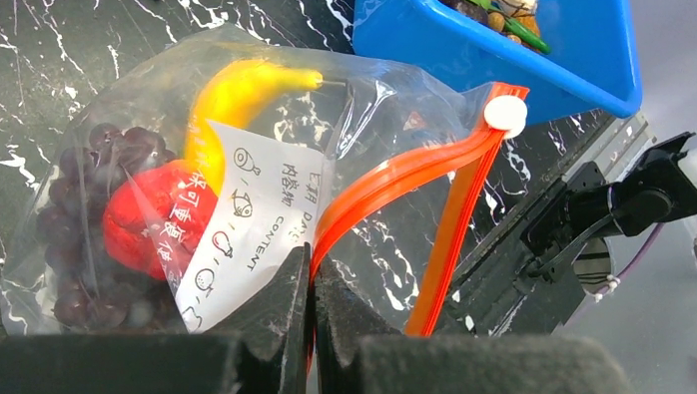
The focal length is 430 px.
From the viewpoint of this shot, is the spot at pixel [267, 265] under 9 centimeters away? No
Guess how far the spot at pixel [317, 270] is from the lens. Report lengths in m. About 0.120 meters.
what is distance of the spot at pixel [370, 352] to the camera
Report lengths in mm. I'd estimate 34 millimeters.
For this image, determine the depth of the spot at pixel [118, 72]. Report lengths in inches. Estimated at 12.3 inches.
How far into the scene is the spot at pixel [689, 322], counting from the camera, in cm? It's about 66.2 centimeters away.
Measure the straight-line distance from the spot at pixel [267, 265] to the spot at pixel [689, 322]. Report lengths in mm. About 758 millimeters, straight-line.
